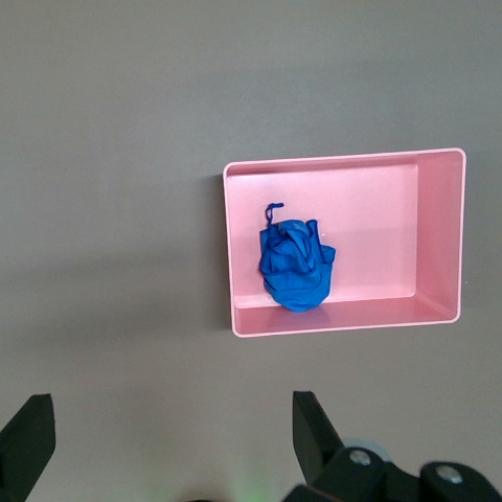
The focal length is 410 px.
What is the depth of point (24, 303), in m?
0.660
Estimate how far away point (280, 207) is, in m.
0.634
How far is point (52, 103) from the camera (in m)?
0.607
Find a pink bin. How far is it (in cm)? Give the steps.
Location: (443, 235)
Edges: (228, 250), (463, 235)
Span in pixels = √((463 − 228)² + (250 − 235)²) = 235 px
True span ≈ 33.2 cm
Distance from the camera = focal length × true span / span in pixels = 410 × 33.2 / 235 = 57.9 cm
